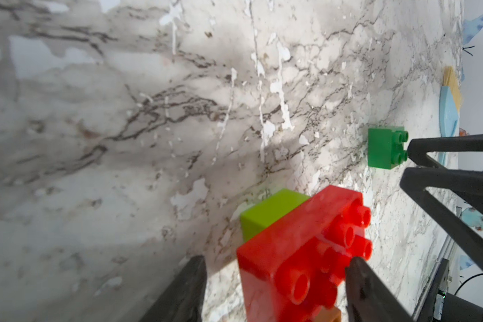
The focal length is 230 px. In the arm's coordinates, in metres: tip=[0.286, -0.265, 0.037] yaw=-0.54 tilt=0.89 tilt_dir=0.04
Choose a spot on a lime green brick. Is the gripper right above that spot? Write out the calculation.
Lime green brick: at (258, 218)
Spot straight below the gripper: (273, 265)
Gap right in the image ≈ 0.002 m
Gap up in the image ≈ 0.015 m
Image right, in the arm's axes = (cos(yaw), sin(yaw)) = (cos(-0.54), sin(-0.54)) = (0.858, -0.514)
Image up, in the arm's axes = (-sin(yaw), cos(yaw)) = (0.514, 0.858)
Move = gap right × image right + gap up × image up = 0.002 × (0.858, -0.514) + 0.015 × (0.514, 0.858) = (0.009, 0.012) m
New position = tip + move = (0.286, -0.265) + (0.009, 0.012) = (0.295, -0.253) m
Distance to move = √(0.009² + 0.012²) = 0.015 m
Lined up (within 0.02 m)? 0.015 < 0.02, so yes
